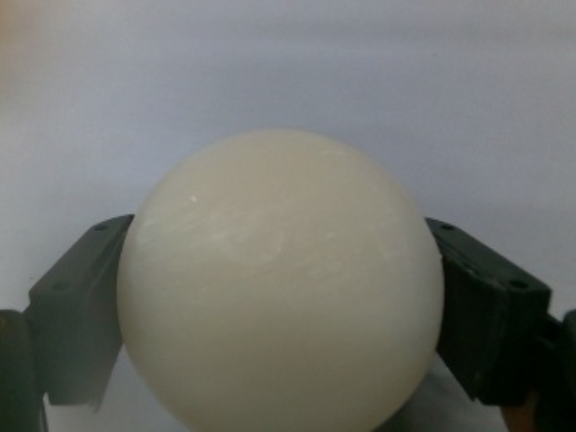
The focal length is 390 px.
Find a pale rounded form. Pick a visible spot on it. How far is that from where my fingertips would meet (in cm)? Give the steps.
Where the fingertips would meet: at (266, 238), depth ≈ 11.2 cm
Pale rounded form: at (281, 269), depth ≈ 6.8 cm
Forward = object depth − fingertip depth = 6.8 − 11.2 = -4.4 cm
Right of the fingertips ≈ -0.1 cm
Down from the fingertips ≈ 0.3 cm
Straight-line distance = √(forward² + right² + down²) = √((-4.4)² + (-0.1)² + 0.3²) = 4.4 cm
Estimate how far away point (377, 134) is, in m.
0.129
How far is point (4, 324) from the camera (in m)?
0.063
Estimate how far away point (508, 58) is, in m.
0.130
